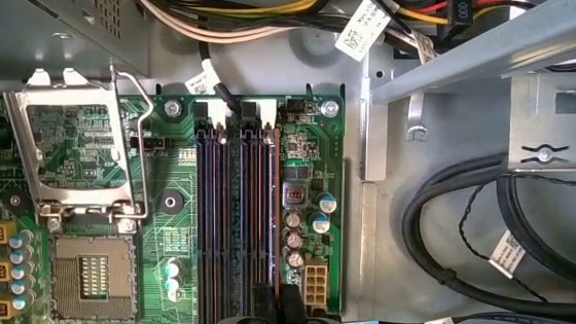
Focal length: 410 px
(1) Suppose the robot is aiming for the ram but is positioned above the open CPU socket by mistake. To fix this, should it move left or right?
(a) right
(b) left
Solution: a
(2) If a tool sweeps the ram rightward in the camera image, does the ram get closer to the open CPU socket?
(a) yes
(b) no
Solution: b
